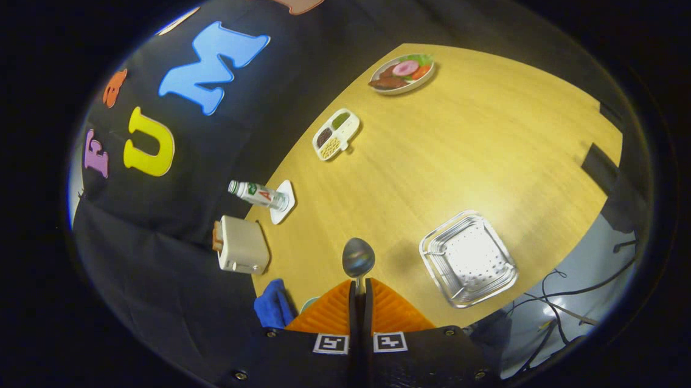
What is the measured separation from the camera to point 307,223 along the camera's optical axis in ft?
1.51

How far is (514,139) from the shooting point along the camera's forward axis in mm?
215

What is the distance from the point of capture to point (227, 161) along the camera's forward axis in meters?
0.63

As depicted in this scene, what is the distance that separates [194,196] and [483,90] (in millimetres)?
985

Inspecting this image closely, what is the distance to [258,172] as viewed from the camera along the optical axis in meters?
0.72

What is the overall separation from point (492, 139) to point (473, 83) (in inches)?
7.02

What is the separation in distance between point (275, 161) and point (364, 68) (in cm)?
54.2

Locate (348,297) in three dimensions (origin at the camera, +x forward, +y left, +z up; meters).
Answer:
(0.108, 0.000, -0.076)

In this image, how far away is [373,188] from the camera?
0.37 metres

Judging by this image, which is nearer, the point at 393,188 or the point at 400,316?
the point at 400,316

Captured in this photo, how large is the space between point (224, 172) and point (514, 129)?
85.9 cm

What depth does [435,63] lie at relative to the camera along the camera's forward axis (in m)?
0.36

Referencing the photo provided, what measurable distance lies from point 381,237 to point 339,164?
0.22 meters

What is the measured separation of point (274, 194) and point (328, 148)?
8.39 inches

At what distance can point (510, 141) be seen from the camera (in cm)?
22.0

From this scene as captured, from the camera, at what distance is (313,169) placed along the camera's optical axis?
1.693 feet

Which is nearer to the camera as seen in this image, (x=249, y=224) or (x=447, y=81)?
(x=447, y=81)

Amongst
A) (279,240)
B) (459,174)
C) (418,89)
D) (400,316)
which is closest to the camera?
(400,316)

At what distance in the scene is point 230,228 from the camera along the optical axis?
1.647 feet

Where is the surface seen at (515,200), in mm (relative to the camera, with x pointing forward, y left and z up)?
(199, -239, -9)

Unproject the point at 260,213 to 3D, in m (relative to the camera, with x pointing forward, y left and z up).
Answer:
(0.681, 0.321, -0.080)

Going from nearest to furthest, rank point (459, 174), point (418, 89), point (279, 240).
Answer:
point (459, 174) < point (418, 89) < point (279, 240)

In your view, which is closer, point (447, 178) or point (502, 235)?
point (502, 235)
